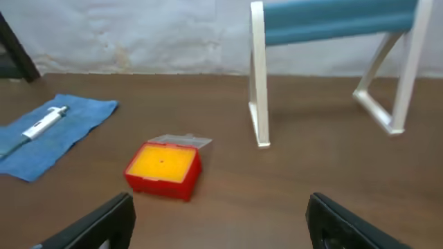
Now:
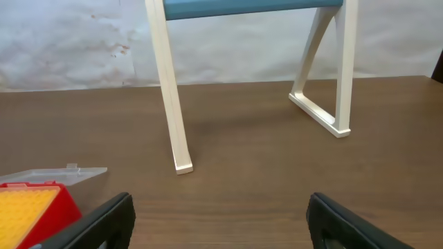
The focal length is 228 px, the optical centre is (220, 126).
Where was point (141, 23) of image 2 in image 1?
[231, 25]
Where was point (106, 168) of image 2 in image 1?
[211, 139]
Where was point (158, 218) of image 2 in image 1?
[248, 176]
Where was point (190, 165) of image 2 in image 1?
[269, 144]
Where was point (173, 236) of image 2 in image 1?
[259, 188]
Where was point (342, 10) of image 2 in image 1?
[410, 34]
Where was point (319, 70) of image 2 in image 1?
[387, 68]
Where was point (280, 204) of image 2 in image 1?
[333, 179]
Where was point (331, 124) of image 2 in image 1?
[386, 124]
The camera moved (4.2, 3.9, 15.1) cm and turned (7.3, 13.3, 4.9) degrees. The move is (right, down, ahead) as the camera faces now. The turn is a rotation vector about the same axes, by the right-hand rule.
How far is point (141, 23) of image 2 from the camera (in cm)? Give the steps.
Match in image 1: (231, 25)
Lens distortion: small
With the camera's turn undone = (231, 25) rotated by (-7.3, -13.3, -4.9) degrees = (171, 58)
Shift in y = 58 − 23 = 35 px
Pixels from centre = 58 − 126 = -68 px
Depth = (focal length × move down − pixels from centre × move ahead) ÷ shift = (228 × 3.9 − (-68) × 15.1) ÷ 35 = (889.2 − (-1026.8)) ÷ 35 = 1916 ÷ 35 = 54.7 cm
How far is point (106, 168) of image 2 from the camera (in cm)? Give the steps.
Match in image 1: (211, 139)
Lens distortion: small
With the camera's turn undone = (211, 139) rotated by (-7.3, -13.3, -4.9) degrees = (158, 173)
Shift in x = 158 − 106 = 52 px
Pixels from centre = 158 − 220 = -62 px
Depth = (focal length × move right − pixels from centre × move ahead) ÷ shift = (228 × 4.2 − (-62) × 15.1) ÷ 52 = (957.6 − (-936.2)) ÷ 52 = 1893.8 ÷ 52 = 36.4 cm
